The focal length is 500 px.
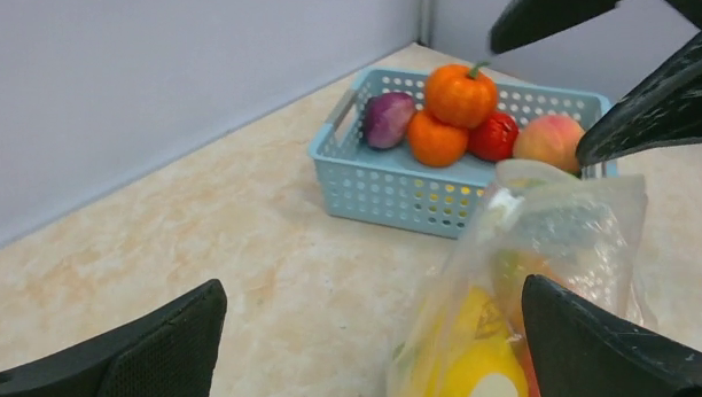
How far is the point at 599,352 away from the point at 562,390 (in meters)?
0.023

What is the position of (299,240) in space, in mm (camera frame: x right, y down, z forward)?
(-53, 45, 524)

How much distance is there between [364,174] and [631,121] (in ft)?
1.115

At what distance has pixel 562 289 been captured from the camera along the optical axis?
130 mm

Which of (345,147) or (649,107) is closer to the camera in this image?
(649,107)

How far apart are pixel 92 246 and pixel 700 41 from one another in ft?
1.808

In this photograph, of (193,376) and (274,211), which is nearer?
(193,376)

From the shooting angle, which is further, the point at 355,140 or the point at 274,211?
the point at 355,140

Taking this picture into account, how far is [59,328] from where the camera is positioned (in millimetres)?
451

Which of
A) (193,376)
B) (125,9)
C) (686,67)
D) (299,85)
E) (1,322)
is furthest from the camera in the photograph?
(299,85)

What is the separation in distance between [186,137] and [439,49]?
1.698 ft

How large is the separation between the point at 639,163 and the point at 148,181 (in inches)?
23.88

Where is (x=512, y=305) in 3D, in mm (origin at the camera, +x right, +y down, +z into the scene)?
(75, 50, 225)

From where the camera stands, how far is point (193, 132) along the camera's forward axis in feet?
2.255

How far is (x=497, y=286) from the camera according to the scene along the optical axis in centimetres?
22.8

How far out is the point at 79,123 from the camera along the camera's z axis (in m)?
0.577

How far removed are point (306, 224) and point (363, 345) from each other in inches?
6.60

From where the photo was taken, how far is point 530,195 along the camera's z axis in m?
0.237

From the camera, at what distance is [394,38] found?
0.902 meters

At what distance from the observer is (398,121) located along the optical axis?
0.590 m

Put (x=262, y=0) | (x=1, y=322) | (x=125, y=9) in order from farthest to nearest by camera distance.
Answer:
(x=262, y=0), (x=125, y=9), (x=1, y=322)

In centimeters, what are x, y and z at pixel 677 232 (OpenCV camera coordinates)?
(34.7, 3.6, 50.4)

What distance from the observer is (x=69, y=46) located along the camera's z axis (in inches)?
21.08
